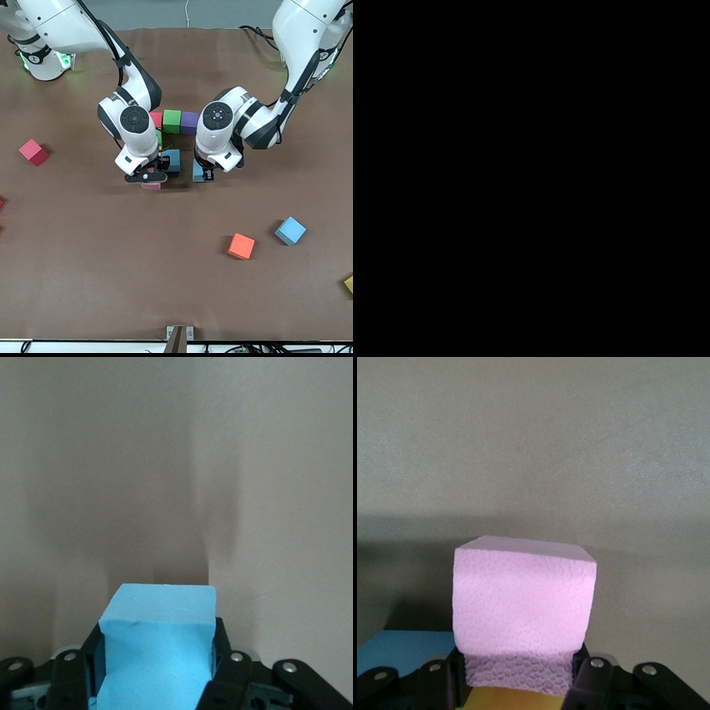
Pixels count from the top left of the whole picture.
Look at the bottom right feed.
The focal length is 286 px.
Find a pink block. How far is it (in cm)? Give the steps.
Position in the image: (523, 611)
Opposite edges: (453, 608), (588, 621)
Size in the image = √((588 − 453)² + (621 − 608)²) = 136 px
Physical size ≈ 5.6 cm
Distance = focal length × physical size / size in the image = 286 × 5.6 / 136 = 11.8 cm
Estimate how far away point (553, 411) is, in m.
0.172
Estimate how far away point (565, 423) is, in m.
0.173
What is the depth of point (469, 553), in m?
0.115
